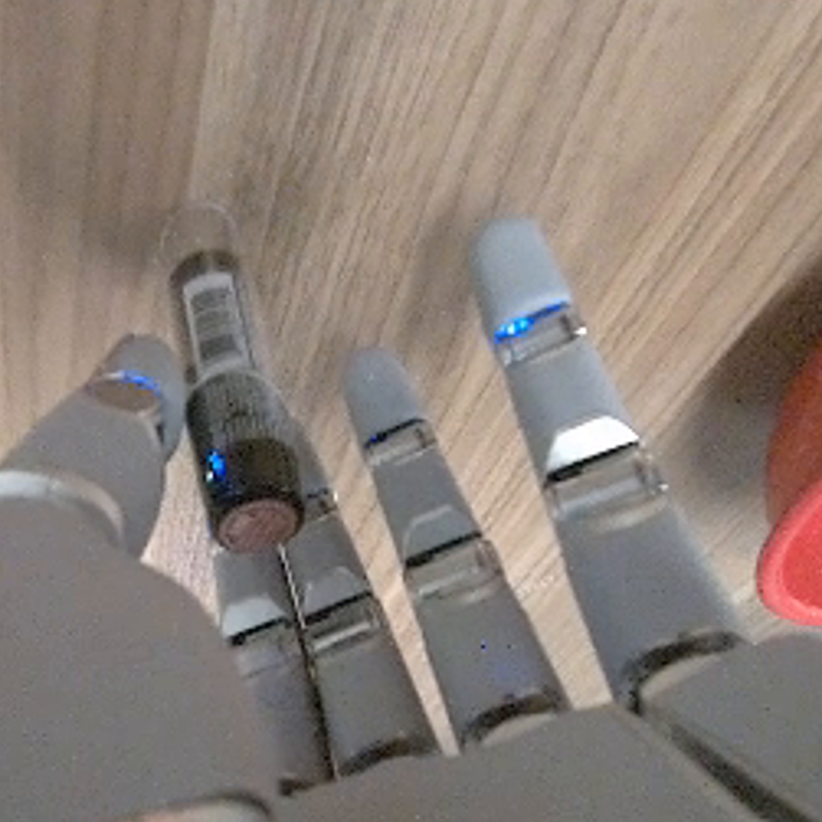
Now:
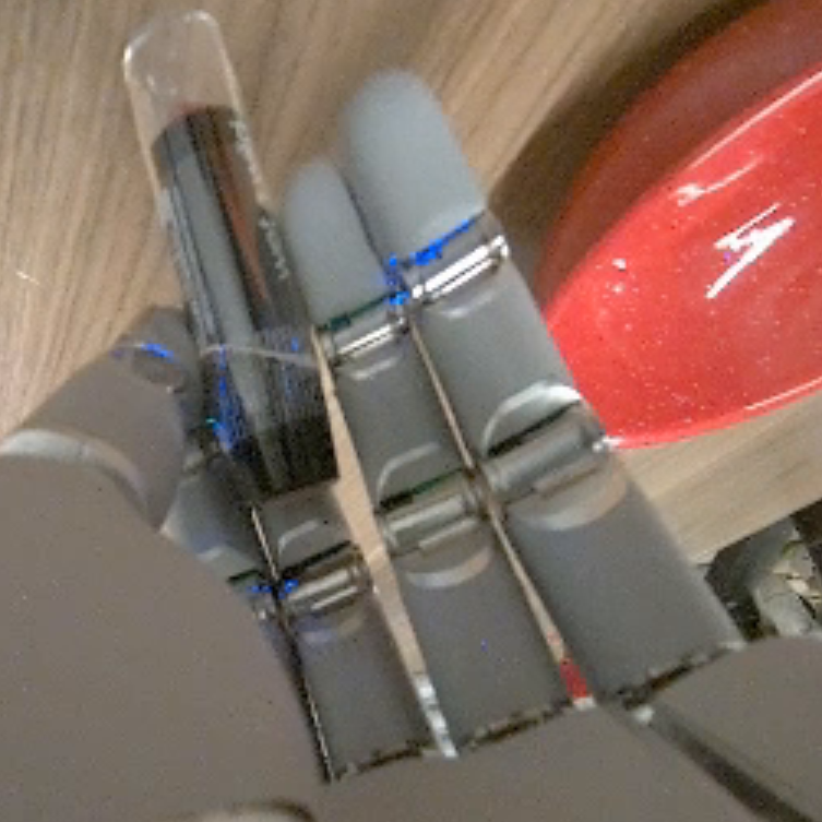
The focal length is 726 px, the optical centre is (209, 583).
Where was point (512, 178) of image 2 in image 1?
[725, 367]
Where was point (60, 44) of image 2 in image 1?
[271, 324]
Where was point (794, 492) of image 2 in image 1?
out of view
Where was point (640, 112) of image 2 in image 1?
out of view
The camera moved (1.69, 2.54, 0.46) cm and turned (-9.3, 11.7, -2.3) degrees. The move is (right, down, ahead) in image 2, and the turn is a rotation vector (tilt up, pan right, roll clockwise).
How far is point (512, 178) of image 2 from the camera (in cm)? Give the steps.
Match in image 1: (725, 367)
Lens distortion: small, but non-square pixels can throw off triangulation
Estimated depth ≈ 22.9 cm
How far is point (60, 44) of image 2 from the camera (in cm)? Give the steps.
Match in image 1: (271, 324)
Lens distortion: small, but non-square pixels can throw off triangulation
Estimated depth ≈ 17.2 cm
